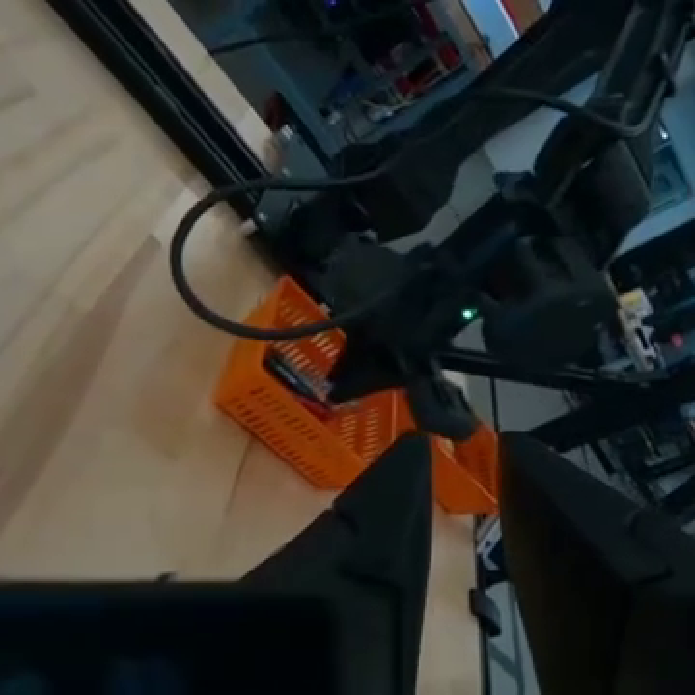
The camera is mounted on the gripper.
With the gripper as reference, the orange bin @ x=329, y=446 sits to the left.
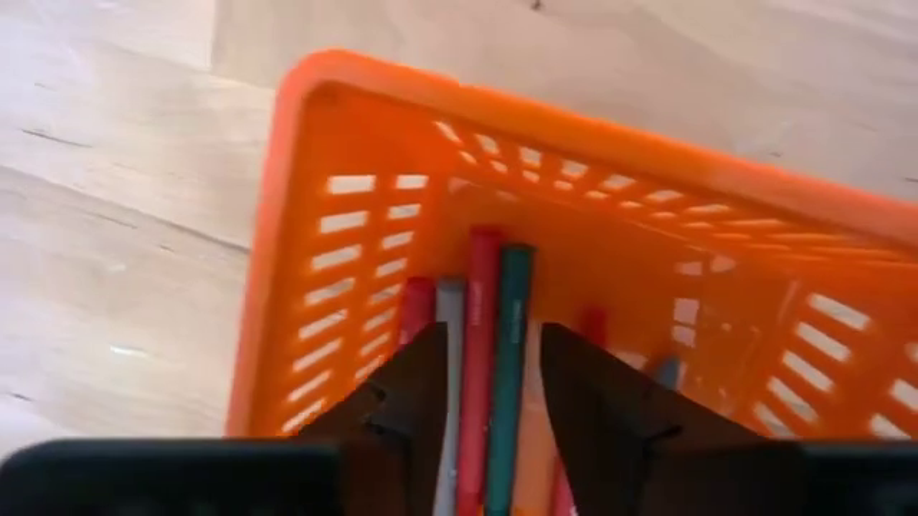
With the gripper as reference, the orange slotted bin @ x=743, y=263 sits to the right.
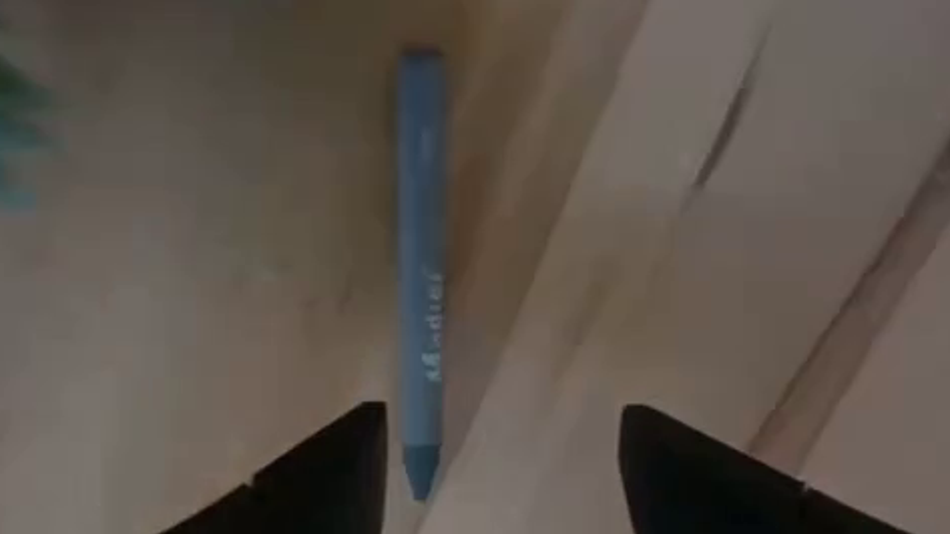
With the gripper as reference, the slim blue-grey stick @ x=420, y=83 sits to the left.
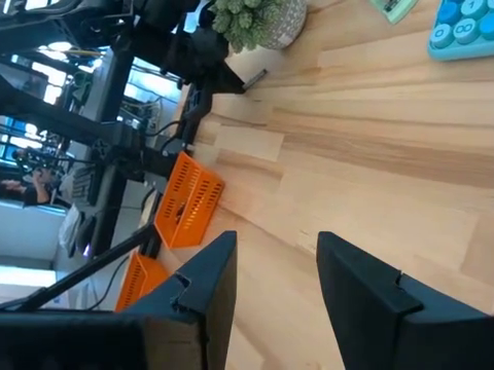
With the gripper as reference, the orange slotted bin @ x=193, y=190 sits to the left.
